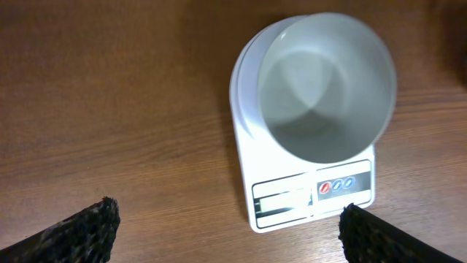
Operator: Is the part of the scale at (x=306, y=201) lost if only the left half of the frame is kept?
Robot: yes
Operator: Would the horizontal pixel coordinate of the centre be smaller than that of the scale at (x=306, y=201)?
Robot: yes
